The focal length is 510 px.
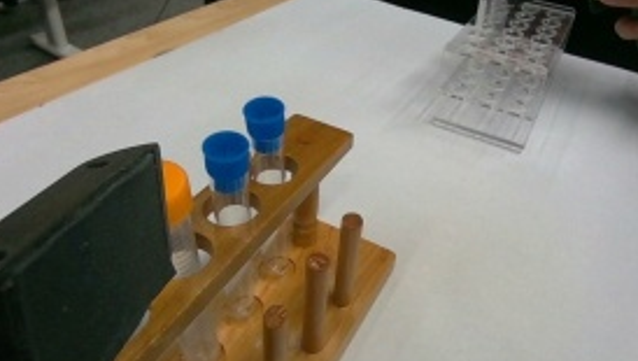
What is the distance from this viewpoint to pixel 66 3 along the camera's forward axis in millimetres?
2164

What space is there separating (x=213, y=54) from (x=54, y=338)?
46.8 centimetres

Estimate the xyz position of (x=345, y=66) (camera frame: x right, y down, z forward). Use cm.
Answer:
(2.8, -11.4, 49.6)

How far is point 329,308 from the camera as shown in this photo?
25.9 centimetres

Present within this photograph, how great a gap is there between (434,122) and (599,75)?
223 millimetres

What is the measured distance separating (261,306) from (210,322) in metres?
0.05

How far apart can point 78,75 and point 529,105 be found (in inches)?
16.43

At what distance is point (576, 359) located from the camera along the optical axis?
255 mm

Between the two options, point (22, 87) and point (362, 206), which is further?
point (22, 87)

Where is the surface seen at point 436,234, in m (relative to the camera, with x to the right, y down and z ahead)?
(0.076, 0.034, 0.323)

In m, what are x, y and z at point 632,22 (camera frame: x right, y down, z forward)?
(0.269, -0.135, 0.400)

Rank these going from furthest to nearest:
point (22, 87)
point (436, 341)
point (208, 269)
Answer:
point (22, 87), point (436, 341), point (208, 269)

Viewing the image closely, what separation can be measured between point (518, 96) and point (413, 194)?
0.14 m

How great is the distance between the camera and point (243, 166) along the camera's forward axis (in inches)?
7.24

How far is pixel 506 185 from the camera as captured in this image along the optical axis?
0.36m

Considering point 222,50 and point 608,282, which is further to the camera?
point 222,50

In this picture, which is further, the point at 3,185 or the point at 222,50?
the point at 222,50

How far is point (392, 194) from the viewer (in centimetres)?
35.1

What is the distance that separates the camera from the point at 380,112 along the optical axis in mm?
433

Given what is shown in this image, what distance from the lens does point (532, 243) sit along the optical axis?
1.039ft

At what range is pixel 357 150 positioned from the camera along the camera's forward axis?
1.279 ft

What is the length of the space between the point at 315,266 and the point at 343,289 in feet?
0.17

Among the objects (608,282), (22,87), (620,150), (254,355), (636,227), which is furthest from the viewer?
(22,87)
